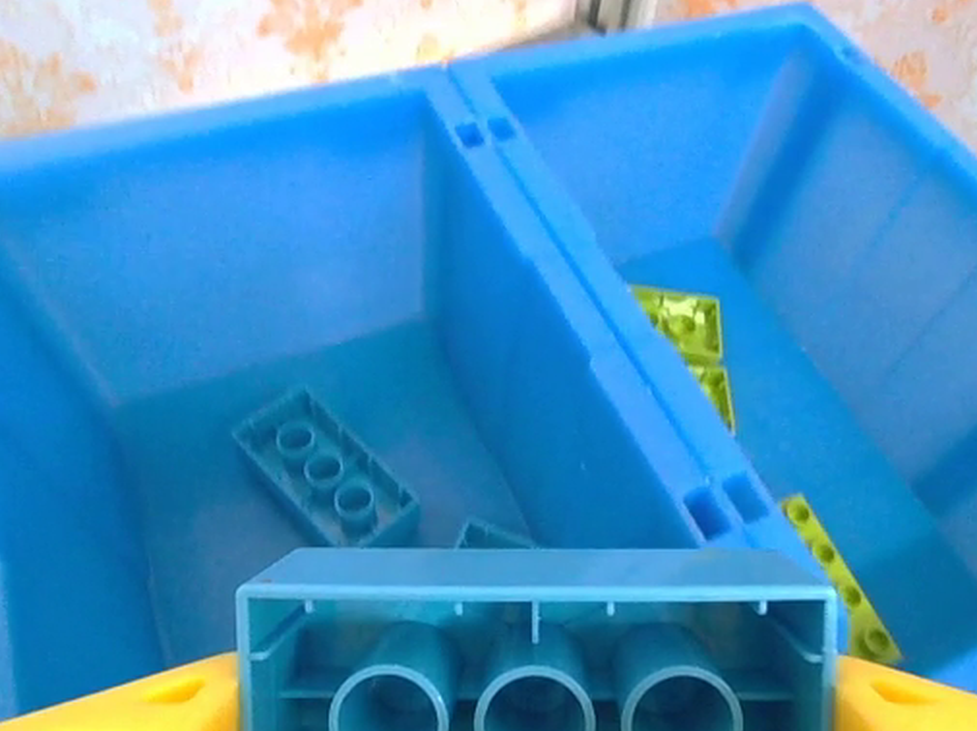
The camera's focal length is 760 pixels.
To touch the blue brick seen at <534, 614>, the robot must shift its gripper 0.000 metres right, 0.017 metres up and 0.006 metres back.
In the photo, the bin seen at <885, 234> is found to the right of the gripper.
Viewed through the wrist-mounted camera, the bin seen at <885, 234> is displaced vertically from the gripper's boresight by 0.008 metres up.
Along the camera's viewing axis, the bin seen at <885, 234> is 0.282 metres out.
